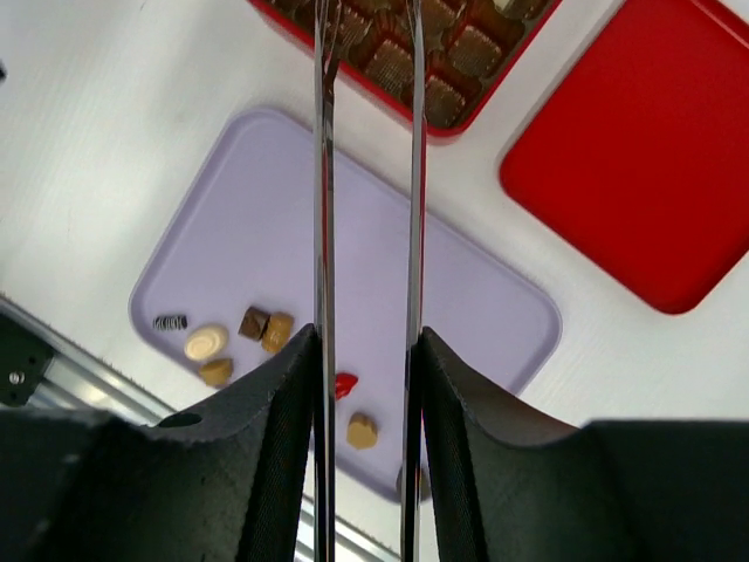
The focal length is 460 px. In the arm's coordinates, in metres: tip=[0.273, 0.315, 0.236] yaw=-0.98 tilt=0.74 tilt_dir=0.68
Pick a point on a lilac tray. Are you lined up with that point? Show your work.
Lilac tray: at (232, 252)
Spot straight below the gripper: (394, 265)
Offset right in the image ≈ -0.132 m
Offset up in the image ≈ 0.009 m
Image right, in the arm's axes = (cos(yaw), sin(yaw)) = (cos(-0.98), sin(-0.98)) = (0.557, -0.830)
Image up, in the arm's axes = (-sin(yaw), cos(yaw)) = (0.830, 0.557)
Move = offset right × image right + offset up × image up = -0.132 × (0.557, -0.830) + 0.009 × (0.830, 0.557) = (-0.066, 0.115) m
Goal = tip + move = (0.273, 0.315) + (-0.066, 0.115) = (0.207, 0.430) m
Distance to move = √((-0.066)² + 0.115²) = 0.133 m
Lined up (within 0.02 m)? 0.133 ≥ 0.02, so no
